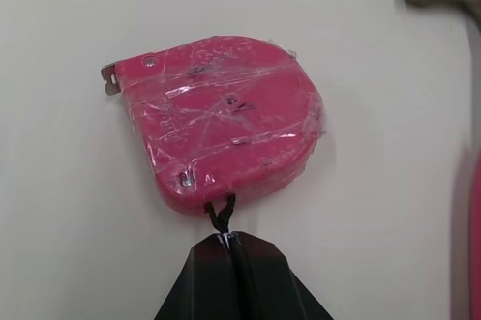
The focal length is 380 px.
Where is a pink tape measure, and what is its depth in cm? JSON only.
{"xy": [223, 121], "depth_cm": 10.7}
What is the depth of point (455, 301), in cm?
10.8
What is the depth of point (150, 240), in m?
0.117
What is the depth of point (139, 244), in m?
0.117
